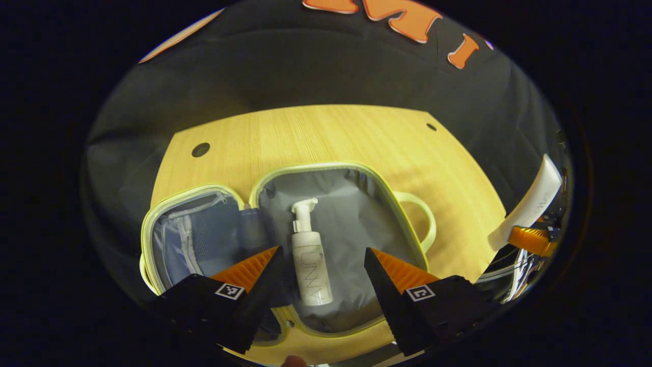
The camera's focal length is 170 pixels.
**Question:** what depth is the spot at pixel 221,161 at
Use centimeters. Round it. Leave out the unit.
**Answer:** 33

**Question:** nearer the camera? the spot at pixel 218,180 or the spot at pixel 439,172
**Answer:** spot at pixel 218,180

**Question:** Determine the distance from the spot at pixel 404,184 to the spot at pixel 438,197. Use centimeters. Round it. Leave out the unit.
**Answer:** 11

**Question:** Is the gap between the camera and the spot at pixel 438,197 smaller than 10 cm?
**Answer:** No.

